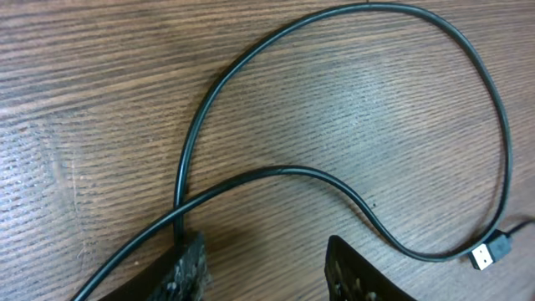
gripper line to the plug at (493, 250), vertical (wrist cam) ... down: 0.058 meters
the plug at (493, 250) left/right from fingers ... right: 0.143 meters
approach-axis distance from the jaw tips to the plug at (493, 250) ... 0.054 meters
